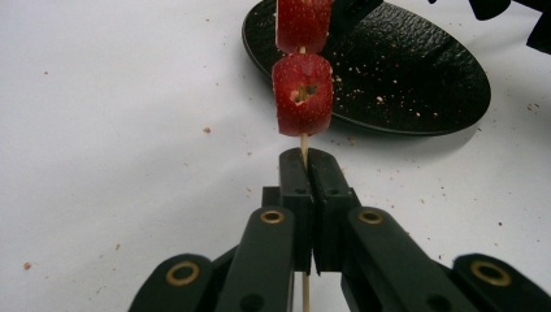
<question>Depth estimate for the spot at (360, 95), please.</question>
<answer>21.3 cm.</answer>
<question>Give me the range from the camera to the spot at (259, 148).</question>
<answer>17.9 cm.</answer>
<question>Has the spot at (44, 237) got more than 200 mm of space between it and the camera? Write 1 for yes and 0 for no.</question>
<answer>0</answer>
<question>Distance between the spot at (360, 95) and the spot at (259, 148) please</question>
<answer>9.1 cm.</answer>
